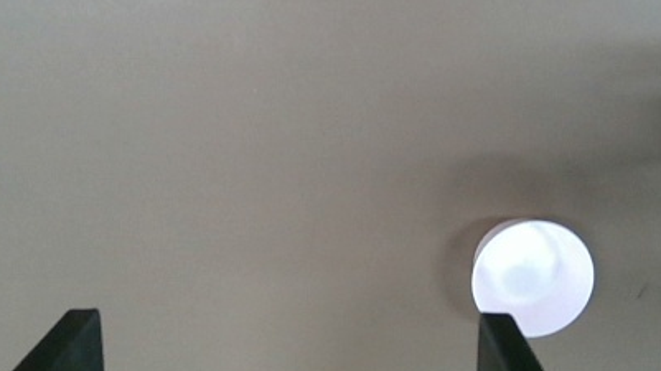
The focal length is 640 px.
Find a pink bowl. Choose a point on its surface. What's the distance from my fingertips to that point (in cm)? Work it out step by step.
Where the fingertips would meet: pixel (289, 350), depth ≈ 16.4 cm
Pink bowl: pixel (534, 277), depth ≈ 64.3 cm
Forward = object depth − fingertip depth = 64.3 − 16.4 = 47.9 cm
Right of the fingertips ≈ 21.7 cm
Down from the fingertips ≈ 10.8 cm
Distance = √(forward² + right² + down²) = √(47.9² + 21.7² + 10.8²) = 53.7 cm
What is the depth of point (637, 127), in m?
0.629
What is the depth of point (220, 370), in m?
0.669
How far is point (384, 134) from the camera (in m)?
0.631
